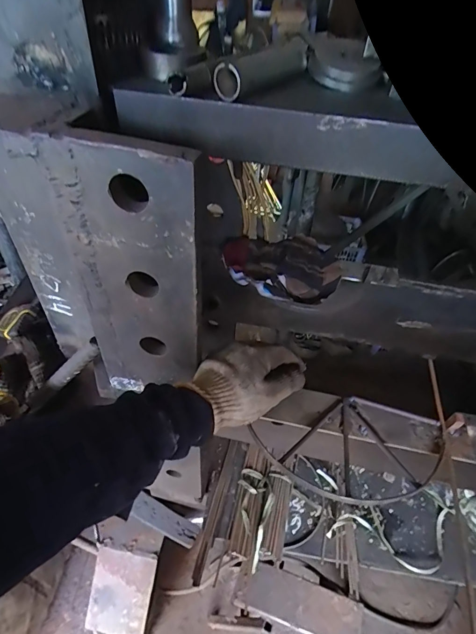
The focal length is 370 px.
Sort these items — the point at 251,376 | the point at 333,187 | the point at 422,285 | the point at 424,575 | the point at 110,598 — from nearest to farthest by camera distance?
1. the point at 251,376
2. the point at 422,285
3. the point at 424,575
4. the point at 110,598
5. the point at 333,187

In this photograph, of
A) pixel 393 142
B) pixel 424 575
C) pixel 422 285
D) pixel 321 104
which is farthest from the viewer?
pixel 424 575

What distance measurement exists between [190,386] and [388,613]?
113.6 cm

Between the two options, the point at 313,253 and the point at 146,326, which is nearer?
the point at 146,326

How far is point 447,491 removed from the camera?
931 millimetres

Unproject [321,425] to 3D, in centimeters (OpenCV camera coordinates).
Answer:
(9.3, 12.2, 41.7)

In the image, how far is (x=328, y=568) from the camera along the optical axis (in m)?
1.058

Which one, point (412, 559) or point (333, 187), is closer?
point (412, 559)

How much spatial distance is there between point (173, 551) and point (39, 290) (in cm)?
93.5

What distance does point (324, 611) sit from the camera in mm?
829

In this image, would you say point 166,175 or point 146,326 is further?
point 146,326

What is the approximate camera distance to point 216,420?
1.242ft

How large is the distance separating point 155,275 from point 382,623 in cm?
122.1

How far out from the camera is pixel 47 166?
29.0cm

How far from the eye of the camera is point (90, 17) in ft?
0.995

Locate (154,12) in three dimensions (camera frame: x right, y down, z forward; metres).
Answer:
(-0.082, -0.299, 0.365)

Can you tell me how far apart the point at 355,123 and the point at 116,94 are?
20.5cm

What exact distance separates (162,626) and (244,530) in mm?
485

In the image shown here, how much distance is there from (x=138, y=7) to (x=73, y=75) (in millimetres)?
108

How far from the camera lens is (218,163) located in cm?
56.9

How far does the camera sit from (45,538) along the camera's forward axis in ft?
0.943

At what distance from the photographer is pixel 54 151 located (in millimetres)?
281

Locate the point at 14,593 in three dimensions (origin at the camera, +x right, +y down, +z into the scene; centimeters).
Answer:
(-49.6, 61.3, 82.6)
